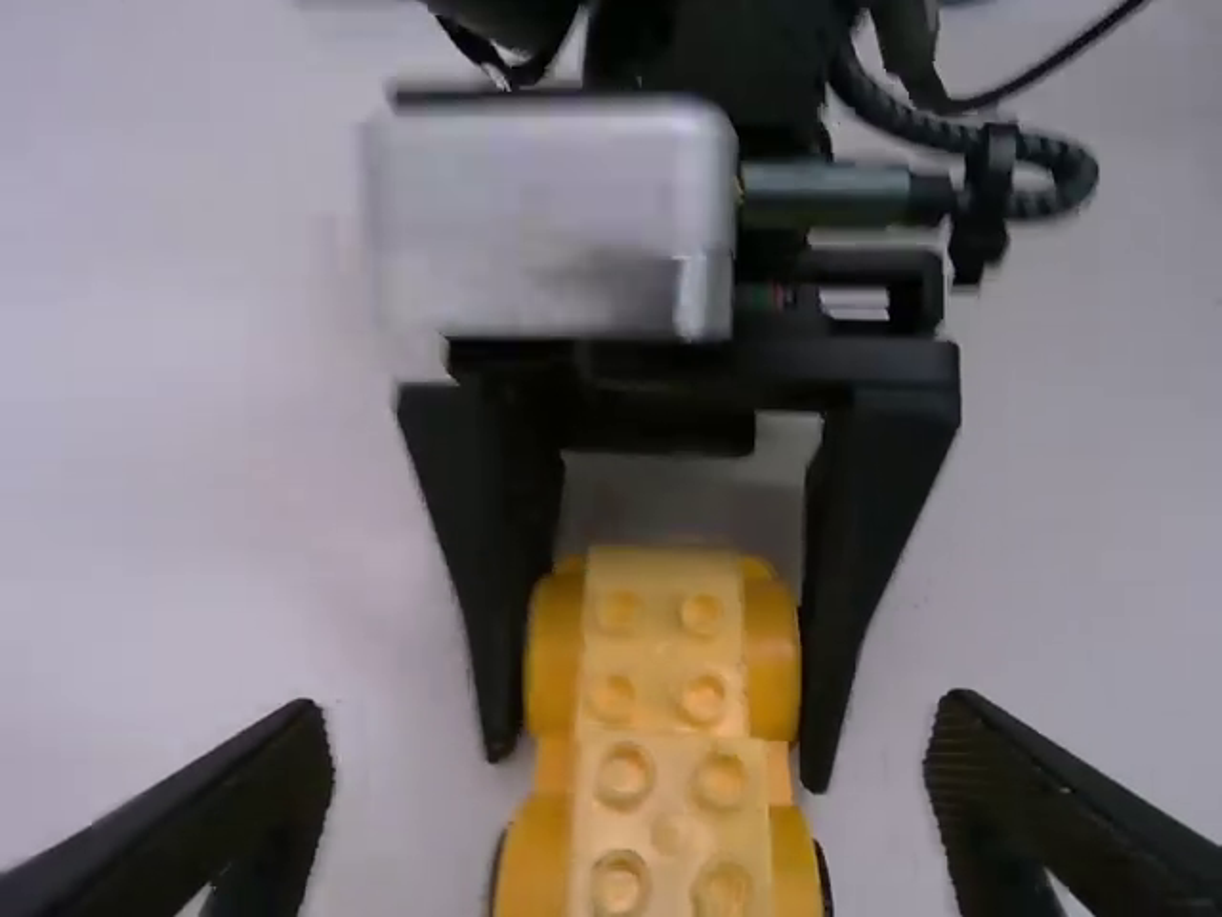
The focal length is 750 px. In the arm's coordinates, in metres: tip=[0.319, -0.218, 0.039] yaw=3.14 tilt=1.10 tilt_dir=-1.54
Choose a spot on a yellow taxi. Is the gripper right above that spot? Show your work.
Yellow taxi: at (669, 640)
Where the gripper would land: (647, 801)
Offset right in the picture ≈ 0.005 m
Offset up in the picture ≈ 0.028 m
Picture right, in the arm's axes = (cos(yaw), sin(yaw)) = (cos(3.14), sin(3.14)) = (-1.000, 0.002)
Picture up, in the arm's axes = (-sin(yaw), cos(yaw)) = (-0.002, -1.000)
Move = offset right · picture right + offset up · picture up = 0.005 · (-1.000, 0.002) + 0.028 · (-0.002, -1.000) = (-0.005, -0.028) m
Target = tip + move = (0.319, -0.218) + (-0.005, -0.028) = (0.314, -0.246) m
Length of the move = √((-0.005)² + (-0.028)²) = 0.028 m
Lined up (within 0.02 m)? 0.028 ≥ 0.02, so no
